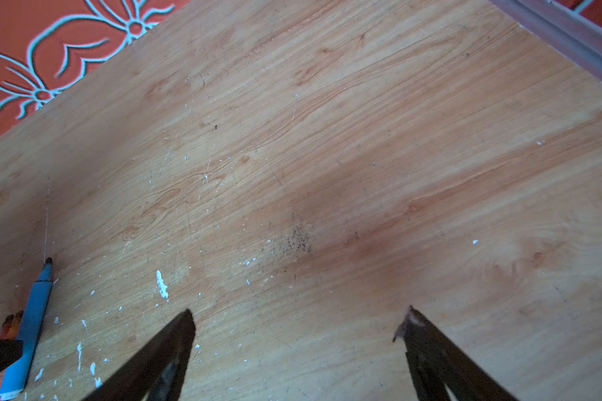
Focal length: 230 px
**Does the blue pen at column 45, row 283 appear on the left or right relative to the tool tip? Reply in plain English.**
For the blue pen at column 45, row 283, it's left.

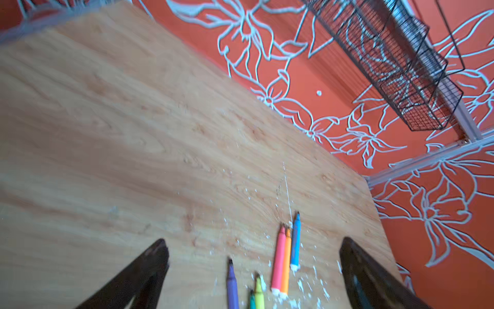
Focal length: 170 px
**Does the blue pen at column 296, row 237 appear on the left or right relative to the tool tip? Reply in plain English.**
For the blue pen at column 296, row 237, it's right.

